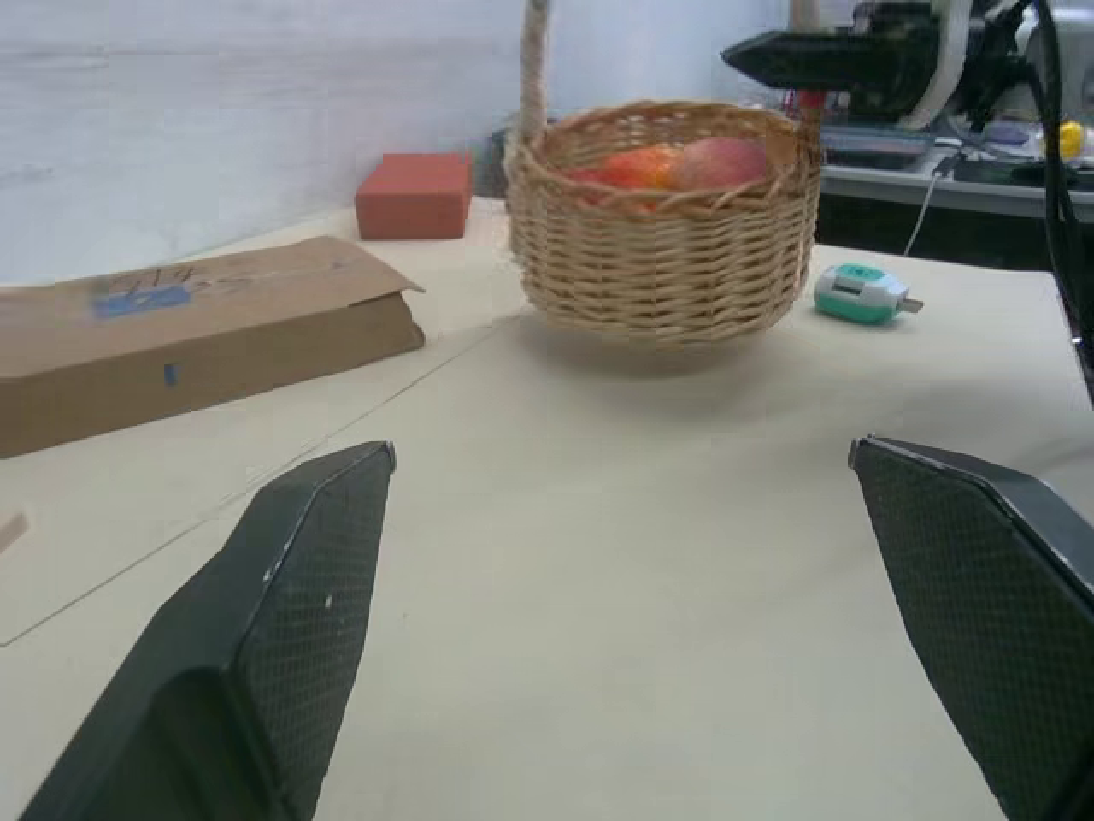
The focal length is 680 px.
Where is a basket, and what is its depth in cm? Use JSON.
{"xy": [667, 257], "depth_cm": 37.3}
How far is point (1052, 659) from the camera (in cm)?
6.2
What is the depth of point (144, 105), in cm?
61.6
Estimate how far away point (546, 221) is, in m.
0.402
